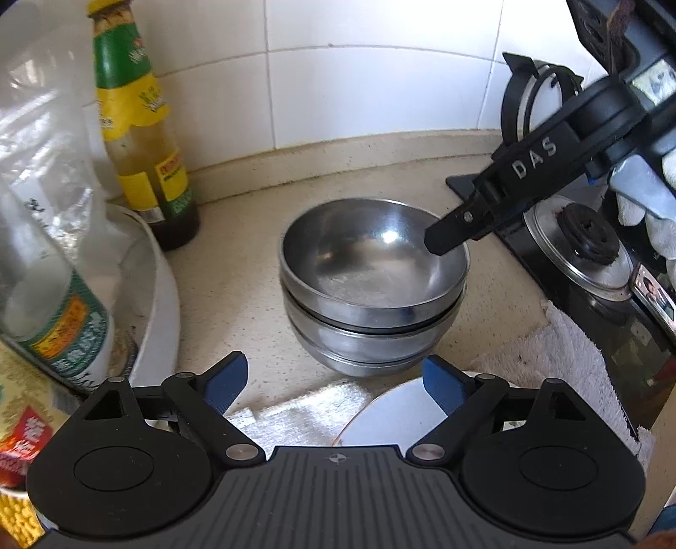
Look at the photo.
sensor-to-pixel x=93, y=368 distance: 14.7 centimeters
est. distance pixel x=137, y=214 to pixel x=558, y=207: 50.4 centimeters
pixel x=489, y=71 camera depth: 34.4 centimeters
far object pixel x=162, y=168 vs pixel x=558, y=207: Pixel x=558, y=207
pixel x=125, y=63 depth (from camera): 15.3 centimeters
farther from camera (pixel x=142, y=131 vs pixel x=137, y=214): Pixel x=137, y=214
